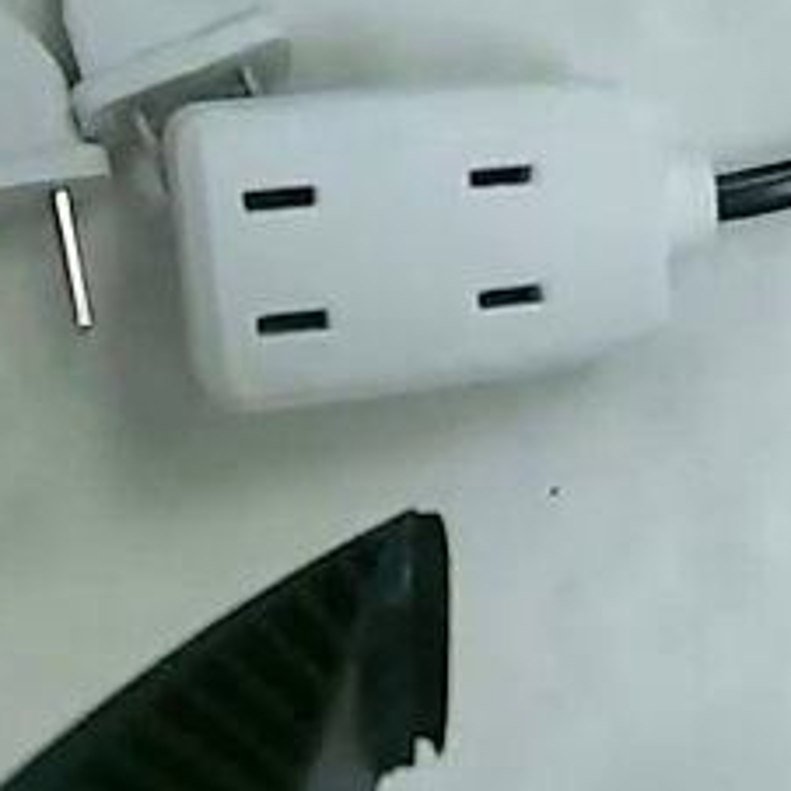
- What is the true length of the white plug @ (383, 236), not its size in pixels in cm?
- About 5.7 cm.
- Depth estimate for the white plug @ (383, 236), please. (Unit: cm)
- About 15.6 cm.
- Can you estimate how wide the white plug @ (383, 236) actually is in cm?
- About 3.0 cm.
